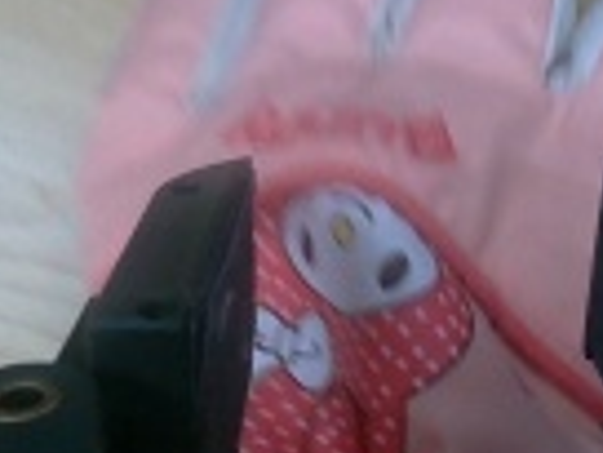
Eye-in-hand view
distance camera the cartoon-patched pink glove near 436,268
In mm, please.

120

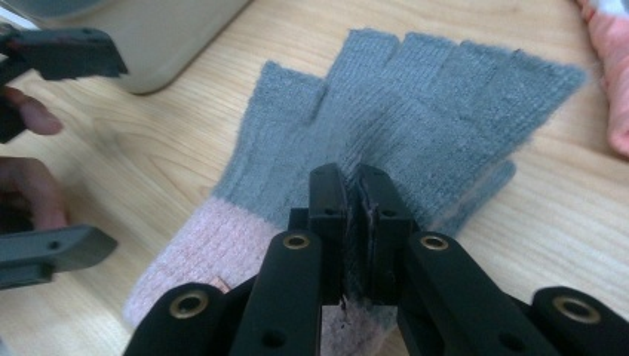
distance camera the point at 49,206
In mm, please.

177

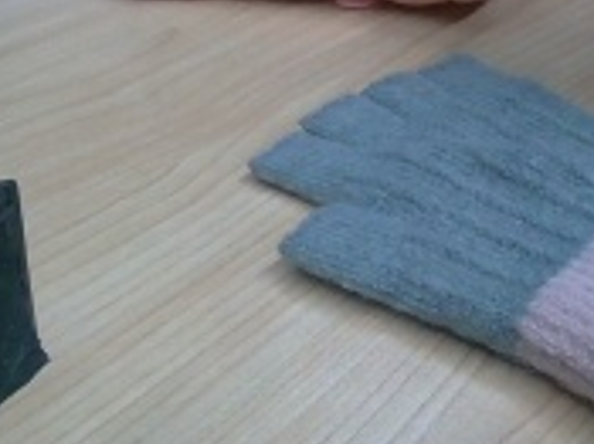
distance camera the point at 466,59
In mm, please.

264

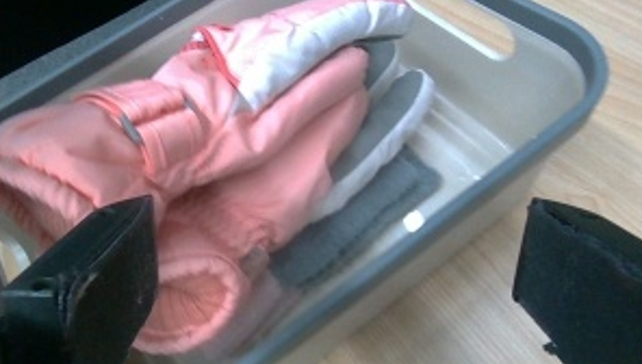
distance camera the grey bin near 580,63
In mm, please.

212

